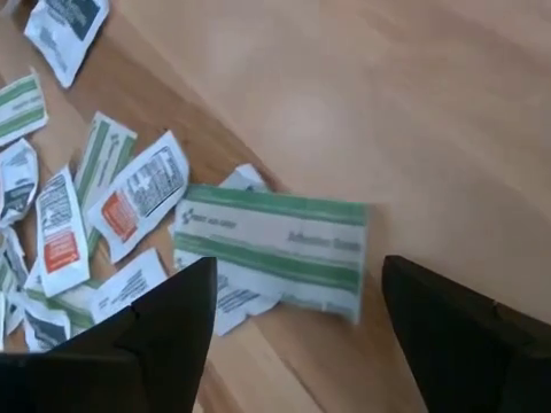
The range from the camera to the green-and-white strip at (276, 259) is 127 millimetres.
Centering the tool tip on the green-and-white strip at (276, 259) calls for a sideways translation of 9 millimetres to the left.
